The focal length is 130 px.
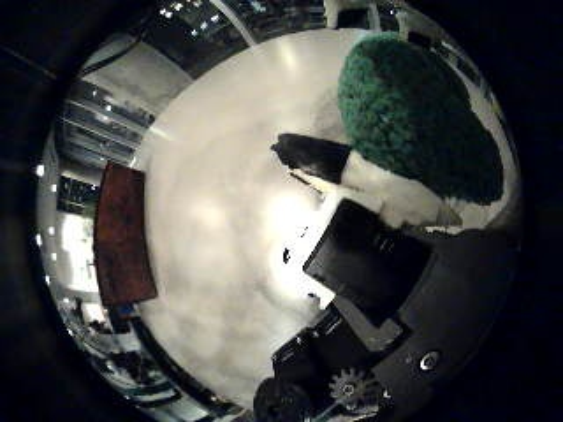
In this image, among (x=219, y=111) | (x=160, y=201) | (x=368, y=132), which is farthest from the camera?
(x=160, y=201)

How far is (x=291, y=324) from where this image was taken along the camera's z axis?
9.5 centimetres

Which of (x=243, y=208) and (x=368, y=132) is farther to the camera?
(x=243, y=208)

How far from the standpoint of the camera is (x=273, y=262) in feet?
0.363

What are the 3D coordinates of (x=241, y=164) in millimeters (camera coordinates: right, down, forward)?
(-43, -49, 141)

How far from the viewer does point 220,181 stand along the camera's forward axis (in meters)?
0.149

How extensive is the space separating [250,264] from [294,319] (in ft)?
0.213

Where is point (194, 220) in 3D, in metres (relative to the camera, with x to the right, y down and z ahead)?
(-0.114, 0.017, 0.157)

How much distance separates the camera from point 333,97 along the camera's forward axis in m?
0.115

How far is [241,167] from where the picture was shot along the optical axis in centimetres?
14.0

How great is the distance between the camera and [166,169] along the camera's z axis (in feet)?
0.727

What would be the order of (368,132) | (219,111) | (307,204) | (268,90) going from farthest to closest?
(219,111)
(268,90)
(307,204)
(368,132)

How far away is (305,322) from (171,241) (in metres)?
0.220

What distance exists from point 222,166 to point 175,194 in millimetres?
116

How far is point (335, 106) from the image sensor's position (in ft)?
0.371

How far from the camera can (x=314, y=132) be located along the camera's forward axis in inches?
4.59

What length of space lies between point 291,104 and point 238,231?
15.8 centimetres

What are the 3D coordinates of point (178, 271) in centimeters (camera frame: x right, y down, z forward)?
(-15.6, 9.8, 15.9)

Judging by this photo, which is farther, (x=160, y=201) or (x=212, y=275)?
(x=160, y=201)

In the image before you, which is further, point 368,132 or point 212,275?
point 212,275

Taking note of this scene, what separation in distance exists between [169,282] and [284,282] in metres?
0.216

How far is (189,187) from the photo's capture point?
0.173m

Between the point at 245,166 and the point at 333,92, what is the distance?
0.137 metres
